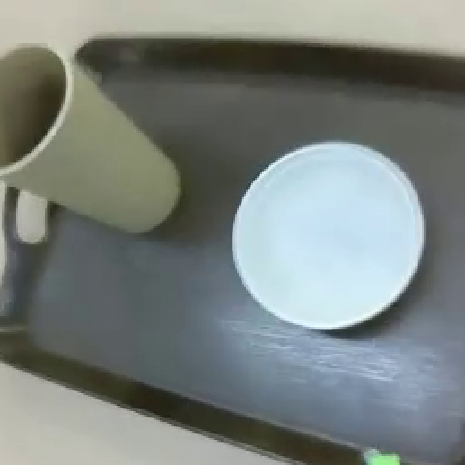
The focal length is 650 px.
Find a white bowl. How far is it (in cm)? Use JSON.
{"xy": [329, 223], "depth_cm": 41.9}
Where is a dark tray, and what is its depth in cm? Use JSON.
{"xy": [146, 322], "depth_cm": 51.5}
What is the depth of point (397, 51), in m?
0.43
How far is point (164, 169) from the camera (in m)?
0.48
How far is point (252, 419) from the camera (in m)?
0.45
